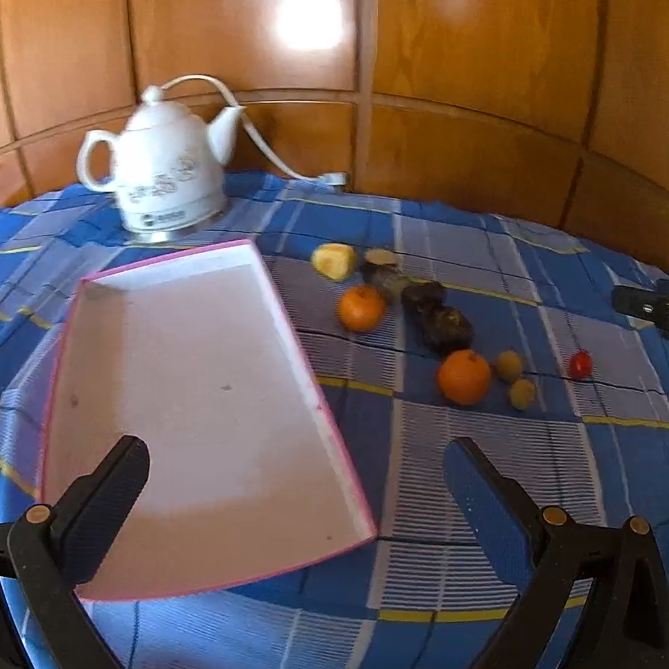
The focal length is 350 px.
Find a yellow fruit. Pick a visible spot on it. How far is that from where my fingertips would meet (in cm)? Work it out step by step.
Where the fingertips would meet: pixel (295, 427), depth ≈ 13.1 cm
Yellow fruit: pixel (334, 262), depth ≈ 34.7 cm
Ahead = object depth − fingertip depth = 34.7 − 13.1 = 21.6 cm
Right of the fingertips ≈ 3.9 cm
Down from the fingertips ≈ -10.8 cm
Distance = √(ahead² + right² + down²) = √(21.6² + 3.9² + (-10.8)²) = 24.5 cm
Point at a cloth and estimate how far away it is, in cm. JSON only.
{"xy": [5, 287], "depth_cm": 35.1}
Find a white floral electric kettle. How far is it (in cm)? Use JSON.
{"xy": [168, 157], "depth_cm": 36.2}
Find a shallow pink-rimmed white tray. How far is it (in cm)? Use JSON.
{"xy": [181, 350], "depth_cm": 28.3}
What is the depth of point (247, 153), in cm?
53.9
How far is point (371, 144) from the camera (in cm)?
48.9
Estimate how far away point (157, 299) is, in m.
0.331
